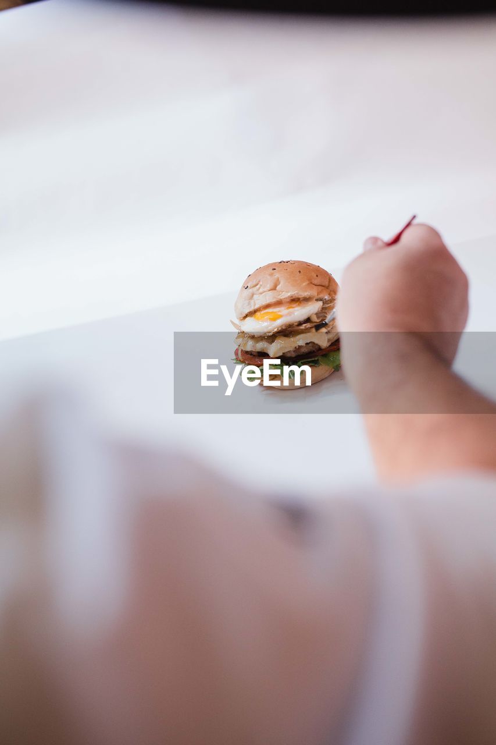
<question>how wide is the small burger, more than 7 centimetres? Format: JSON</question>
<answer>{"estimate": true}</answer>
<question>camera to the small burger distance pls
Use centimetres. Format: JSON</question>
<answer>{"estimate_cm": 67.8}</answer>
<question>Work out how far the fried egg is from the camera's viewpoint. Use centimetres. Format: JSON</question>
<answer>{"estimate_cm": 68.1}</answer>
